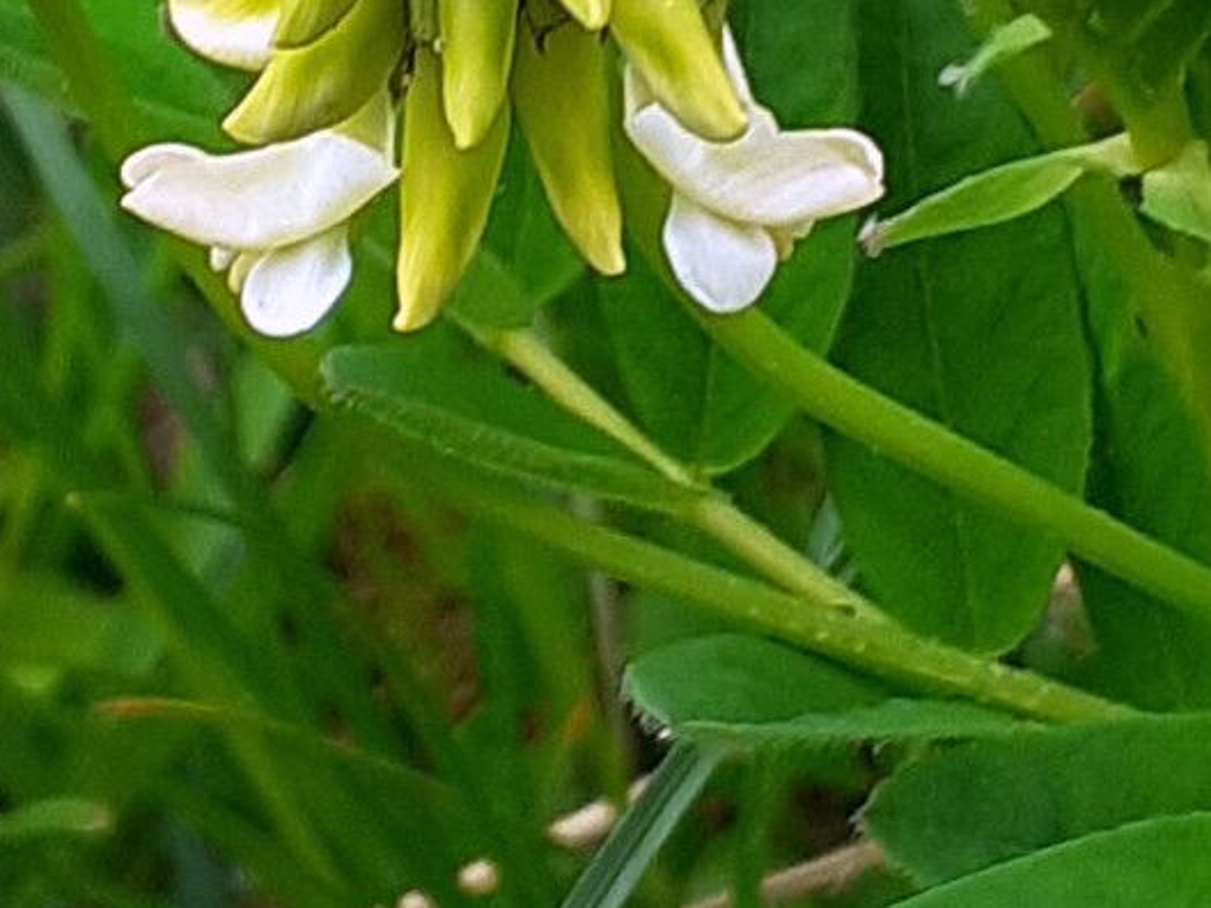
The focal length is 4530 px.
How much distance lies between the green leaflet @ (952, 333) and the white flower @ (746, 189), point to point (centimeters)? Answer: Approximately 5.6 cm.
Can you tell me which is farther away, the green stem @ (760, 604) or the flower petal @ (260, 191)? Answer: The green stem.
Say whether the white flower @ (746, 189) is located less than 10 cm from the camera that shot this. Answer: No.
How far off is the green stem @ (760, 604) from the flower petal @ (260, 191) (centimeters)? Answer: Approximately 4.1 cm.
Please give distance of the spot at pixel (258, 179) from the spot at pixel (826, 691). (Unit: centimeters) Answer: Approximately 4.7 cm.
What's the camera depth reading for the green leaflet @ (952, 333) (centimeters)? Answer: Approximately 23.6 cm.
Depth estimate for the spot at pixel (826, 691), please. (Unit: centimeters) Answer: Approximately 21.8 cm.
